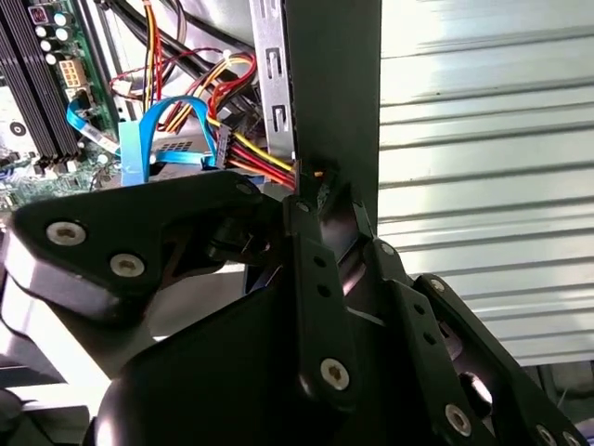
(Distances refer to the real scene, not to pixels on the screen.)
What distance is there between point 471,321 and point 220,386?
3.15 inches

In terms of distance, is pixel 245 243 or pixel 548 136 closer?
pixel 245 243

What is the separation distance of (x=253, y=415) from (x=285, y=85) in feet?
0.413

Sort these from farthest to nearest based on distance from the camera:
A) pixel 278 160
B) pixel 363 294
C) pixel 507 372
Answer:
1. pixel 278 160
2. pixel 363 294
3. pixel 507 372

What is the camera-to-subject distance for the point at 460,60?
30.5 centimetres

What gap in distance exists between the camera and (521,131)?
1.106ft

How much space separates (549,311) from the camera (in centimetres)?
45.2

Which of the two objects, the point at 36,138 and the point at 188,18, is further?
the point at 36,138

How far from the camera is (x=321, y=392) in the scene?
0.197ft

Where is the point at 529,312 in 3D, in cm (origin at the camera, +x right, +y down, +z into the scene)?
(29.0, 11.3, 45.1)

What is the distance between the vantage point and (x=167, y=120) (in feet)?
0.846

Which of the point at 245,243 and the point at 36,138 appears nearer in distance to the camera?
the point at 245,243

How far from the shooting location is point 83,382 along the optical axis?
6.5 centimetres

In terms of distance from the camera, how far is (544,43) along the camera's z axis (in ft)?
0.983

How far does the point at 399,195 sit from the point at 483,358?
28.2cm

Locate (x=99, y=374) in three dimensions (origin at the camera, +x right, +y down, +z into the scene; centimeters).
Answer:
(-3.4, 2.6, 6.2)

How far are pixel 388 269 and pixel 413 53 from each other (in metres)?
0.251

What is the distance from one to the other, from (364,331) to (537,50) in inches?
12.96

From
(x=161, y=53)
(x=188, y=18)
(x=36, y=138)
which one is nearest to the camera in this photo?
(x=161, y=53)

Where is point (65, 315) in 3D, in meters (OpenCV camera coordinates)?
(-0.042, 0.017, 0.066)

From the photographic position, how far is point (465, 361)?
103 mm

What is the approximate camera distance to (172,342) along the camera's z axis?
0.214 feet

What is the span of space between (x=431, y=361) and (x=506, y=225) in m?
0.368
